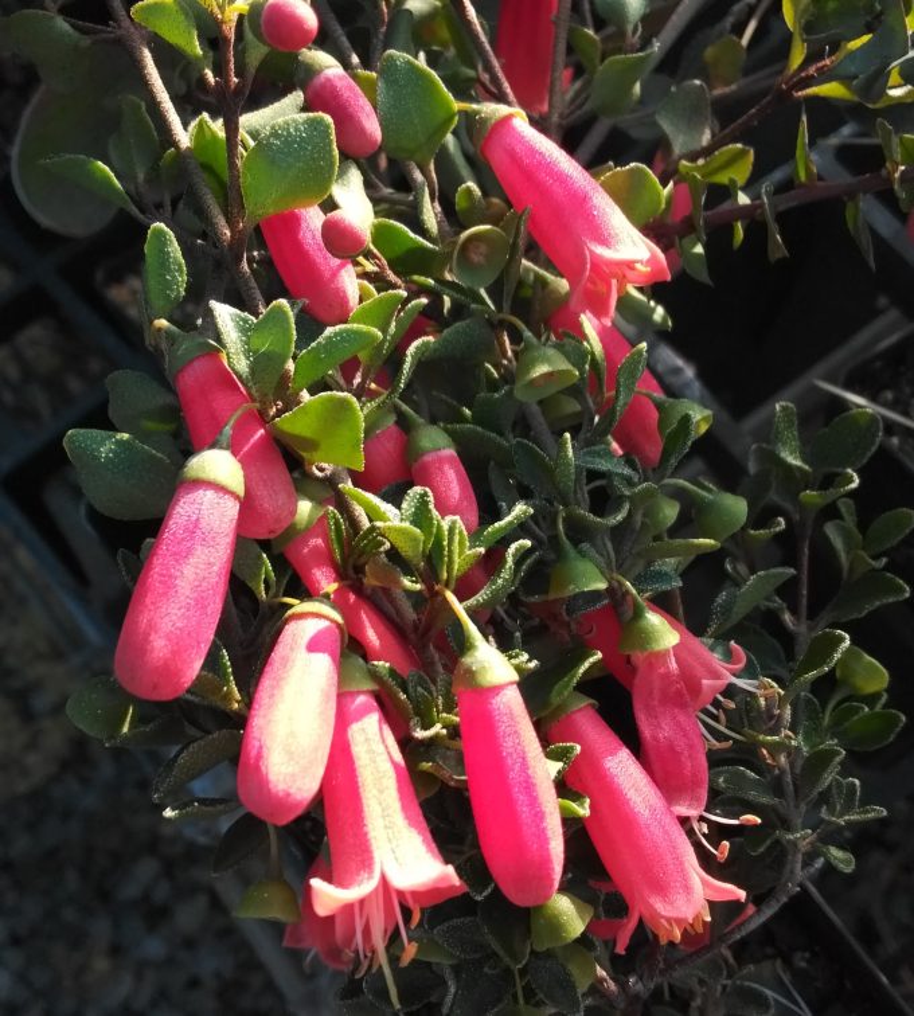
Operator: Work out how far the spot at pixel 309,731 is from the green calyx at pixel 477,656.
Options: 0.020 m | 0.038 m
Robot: 0.020 m
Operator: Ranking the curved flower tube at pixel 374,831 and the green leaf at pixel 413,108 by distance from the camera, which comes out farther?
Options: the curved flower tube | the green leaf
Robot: the green leaf
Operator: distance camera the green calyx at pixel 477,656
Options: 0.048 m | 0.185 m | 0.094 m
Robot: 0.185 m
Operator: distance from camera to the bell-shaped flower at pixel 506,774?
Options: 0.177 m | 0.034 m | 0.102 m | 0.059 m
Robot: 0.177 m
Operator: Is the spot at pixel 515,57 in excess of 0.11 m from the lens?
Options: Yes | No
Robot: Yes
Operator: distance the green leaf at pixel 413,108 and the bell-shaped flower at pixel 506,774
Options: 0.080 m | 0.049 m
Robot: 0.080 m
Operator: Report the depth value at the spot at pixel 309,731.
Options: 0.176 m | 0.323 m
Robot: 0.176 m
